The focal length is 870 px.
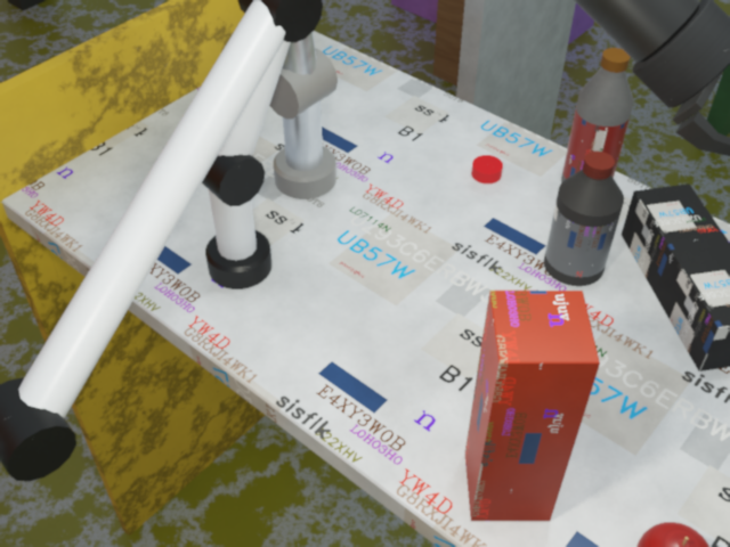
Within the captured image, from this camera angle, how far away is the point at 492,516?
761 millimetres

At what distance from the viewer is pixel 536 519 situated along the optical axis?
76.4 centimetres

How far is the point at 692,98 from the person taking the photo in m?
0.611

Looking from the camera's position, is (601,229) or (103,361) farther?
(103,361)

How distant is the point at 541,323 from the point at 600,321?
32.6 centimetres

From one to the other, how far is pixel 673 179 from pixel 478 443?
1.917 metres

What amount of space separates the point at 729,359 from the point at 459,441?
294mm

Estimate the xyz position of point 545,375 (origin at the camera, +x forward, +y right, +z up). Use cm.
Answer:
(61.5, 12.8, -7.3)

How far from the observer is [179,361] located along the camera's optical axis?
1.526 m

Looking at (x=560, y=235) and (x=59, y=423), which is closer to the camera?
(x=59, y=423)

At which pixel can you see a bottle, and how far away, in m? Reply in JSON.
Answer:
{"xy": [584, 222], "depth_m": 0.900}

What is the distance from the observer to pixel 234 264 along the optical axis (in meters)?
0.941

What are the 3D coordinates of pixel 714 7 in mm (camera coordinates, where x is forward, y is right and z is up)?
(605, 245, 186)

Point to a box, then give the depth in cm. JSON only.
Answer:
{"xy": [527, 402], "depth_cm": 63.9}

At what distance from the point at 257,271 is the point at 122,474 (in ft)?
2.543

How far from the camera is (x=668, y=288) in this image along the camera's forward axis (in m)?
0.923

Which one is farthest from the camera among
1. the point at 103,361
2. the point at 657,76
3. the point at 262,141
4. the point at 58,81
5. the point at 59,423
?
the point at 103,361

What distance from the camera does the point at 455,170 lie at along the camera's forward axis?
110.9 centimetres

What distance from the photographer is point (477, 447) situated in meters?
0.722
